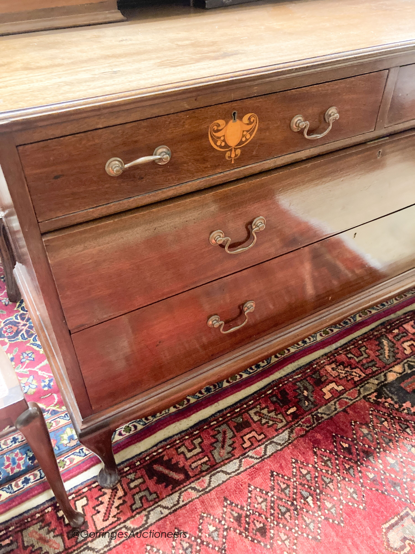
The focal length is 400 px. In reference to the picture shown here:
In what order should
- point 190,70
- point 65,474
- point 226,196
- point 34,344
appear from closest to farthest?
point 190,70, point 226,196, point 65,474, point 34,344

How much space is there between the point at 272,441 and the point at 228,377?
0.70 feet

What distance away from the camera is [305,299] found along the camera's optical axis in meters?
1.10

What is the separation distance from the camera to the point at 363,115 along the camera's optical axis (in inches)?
34.0

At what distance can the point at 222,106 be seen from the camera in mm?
681

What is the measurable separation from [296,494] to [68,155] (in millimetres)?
901

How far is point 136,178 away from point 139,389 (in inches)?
19.6

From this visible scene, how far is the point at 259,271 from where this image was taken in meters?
0.94

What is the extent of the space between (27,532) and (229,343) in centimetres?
63

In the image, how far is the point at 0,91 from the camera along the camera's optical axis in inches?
23.8

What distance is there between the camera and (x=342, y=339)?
136cm

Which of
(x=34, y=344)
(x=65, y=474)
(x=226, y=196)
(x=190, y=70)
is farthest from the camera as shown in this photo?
(x=34, y=344)

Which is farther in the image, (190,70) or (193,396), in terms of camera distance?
(193,396)

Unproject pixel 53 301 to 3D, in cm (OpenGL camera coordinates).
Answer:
(-27, -4, -70)

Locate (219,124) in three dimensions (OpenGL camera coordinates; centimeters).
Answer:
(2, 27, -70)

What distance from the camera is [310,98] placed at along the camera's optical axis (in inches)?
30.2

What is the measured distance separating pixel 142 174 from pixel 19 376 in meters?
0.89

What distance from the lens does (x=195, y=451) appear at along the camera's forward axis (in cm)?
106

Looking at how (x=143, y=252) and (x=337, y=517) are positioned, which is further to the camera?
(x=337, y=517)

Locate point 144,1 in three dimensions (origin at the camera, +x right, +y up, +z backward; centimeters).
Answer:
(-18, 78, -114)

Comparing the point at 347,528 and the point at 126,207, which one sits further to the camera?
the point at 347,528

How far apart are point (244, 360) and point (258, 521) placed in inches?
14.5

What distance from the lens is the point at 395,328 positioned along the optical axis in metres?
1.40
